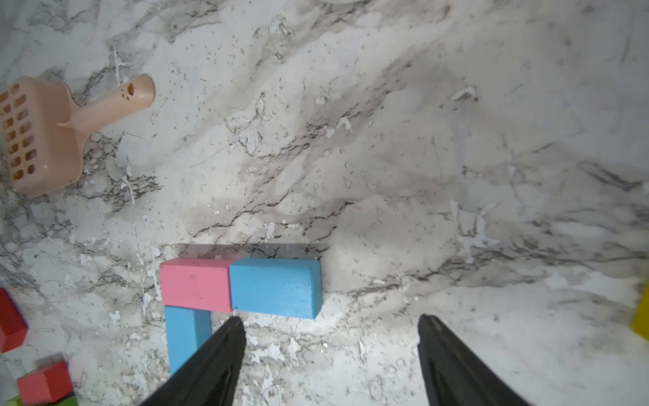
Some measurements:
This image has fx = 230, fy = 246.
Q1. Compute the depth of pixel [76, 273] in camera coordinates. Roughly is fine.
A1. about 0.22 m

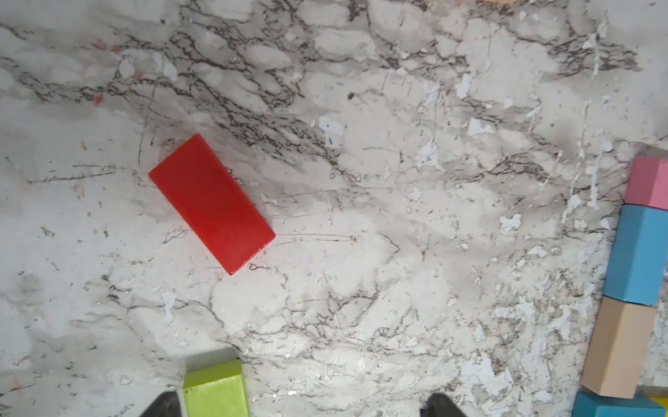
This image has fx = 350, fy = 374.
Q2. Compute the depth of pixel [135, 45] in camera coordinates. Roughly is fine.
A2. about 0.16 m

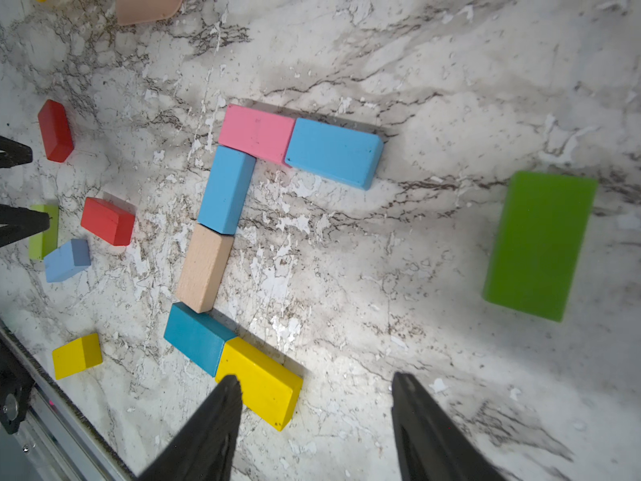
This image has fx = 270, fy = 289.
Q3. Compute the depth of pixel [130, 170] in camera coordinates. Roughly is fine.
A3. about 0.26 m

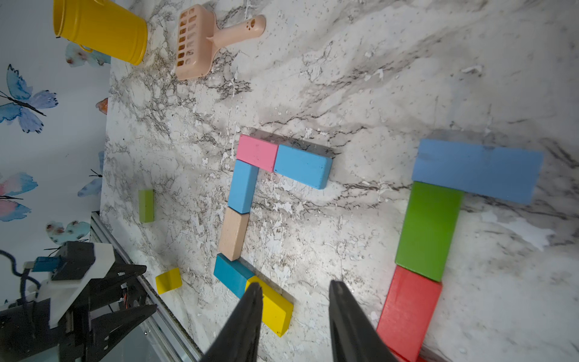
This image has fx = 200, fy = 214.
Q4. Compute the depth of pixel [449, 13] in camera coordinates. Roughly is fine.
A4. about 0.15 m

